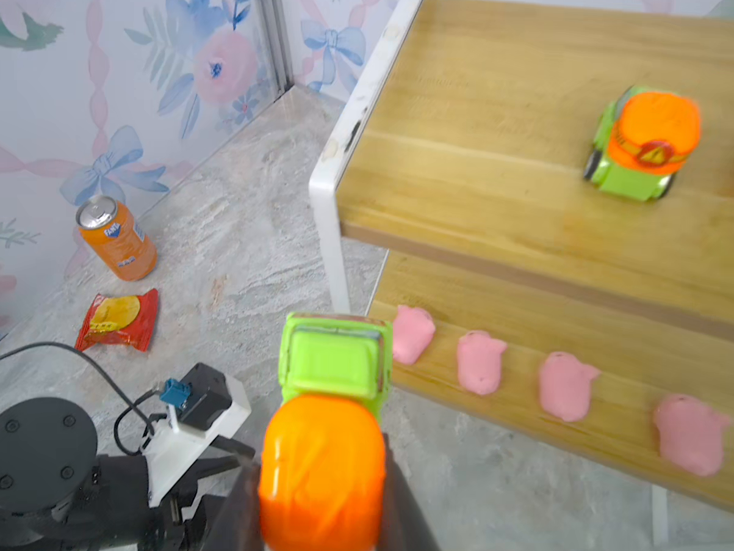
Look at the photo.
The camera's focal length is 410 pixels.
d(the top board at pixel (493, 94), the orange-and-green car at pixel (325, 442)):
0.21 m
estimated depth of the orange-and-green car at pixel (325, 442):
0.08 m
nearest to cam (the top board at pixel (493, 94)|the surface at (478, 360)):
the top board at pixel (493, 94)
